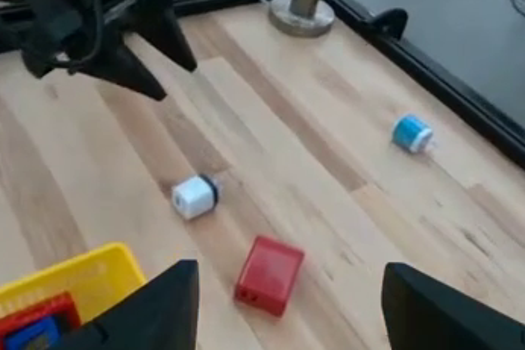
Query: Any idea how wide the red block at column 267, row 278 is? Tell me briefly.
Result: Close to 43 millimetres.
